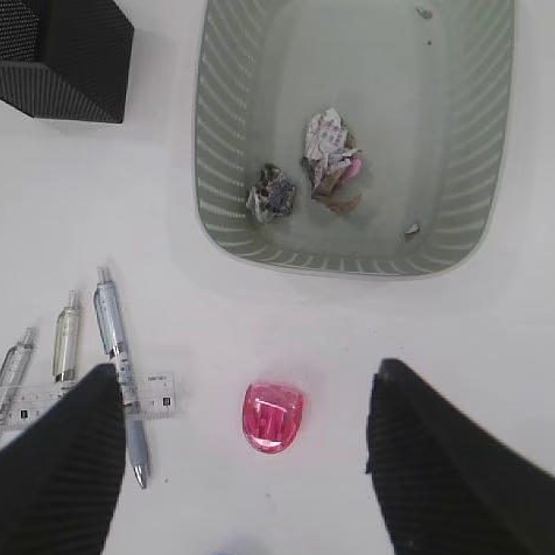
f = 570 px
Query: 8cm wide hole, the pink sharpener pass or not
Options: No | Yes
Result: Yes
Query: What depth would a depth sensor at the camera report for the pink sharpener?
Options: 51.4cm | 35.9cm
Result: 35.9cm
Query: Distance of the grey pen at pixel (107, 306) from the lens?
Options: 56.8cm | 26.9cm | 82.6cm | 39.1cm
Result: 39.1cm
